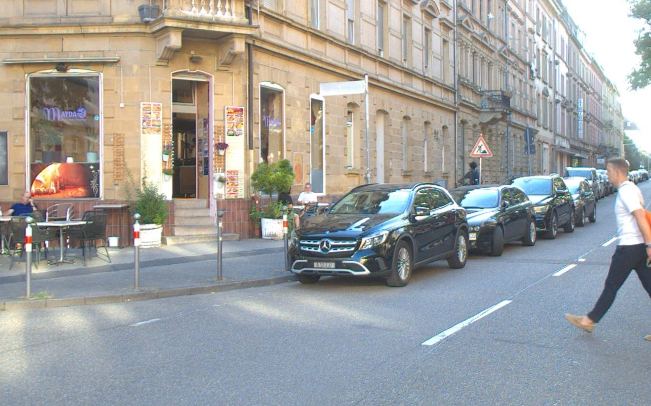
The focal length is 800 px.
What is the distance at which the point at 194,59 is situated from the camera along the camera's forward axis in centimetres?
1853

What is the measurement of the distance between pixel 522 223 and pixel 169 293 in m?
9.19

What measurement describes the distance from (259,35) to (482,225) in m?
7.56

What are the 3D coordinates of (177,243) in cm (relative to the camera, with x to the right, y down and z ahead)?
(-328, 86, 1803)

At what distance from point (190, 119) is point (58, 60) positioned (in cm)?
609

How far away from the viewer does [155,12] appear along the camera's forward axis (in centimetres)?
1789

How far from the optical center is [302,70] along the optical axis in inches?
885

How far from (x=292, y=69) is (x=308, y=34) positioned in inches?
58.4

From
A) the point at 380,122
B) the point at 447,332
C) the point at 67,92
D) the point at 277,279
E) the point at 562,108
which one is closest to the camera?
the point at 447,332

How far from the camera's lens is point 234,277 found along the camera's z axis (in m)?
12.9

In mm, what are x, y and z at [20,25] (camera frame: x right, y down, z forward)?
(-6861, -3809, 18239)

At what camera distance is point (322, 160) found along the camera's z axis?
24.1 m

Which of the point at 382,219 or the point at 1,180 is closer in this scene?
the point at 382,219

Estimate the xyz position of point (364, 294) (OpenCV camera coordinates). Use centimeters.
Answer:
(55, 123, 1130)

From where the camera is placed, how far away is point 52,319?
32.3 ft

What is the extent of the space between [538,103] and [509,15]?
13106mm

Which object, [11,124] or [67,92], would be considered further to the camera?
[67,92]

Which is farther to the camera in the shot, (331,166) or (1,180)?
(331,166)

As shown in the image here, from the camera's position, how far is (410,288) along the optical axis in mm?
11694

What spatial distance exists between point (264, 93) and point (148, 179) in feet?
23.4

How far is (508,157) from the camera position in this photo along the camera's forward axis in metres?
48.9

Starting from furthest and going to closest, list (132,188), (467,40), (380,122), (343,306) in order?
1. (467,40)
2. (380,122)
3. (132,188)
4. (343,306)

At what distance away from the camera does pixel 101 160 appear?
2111 cm
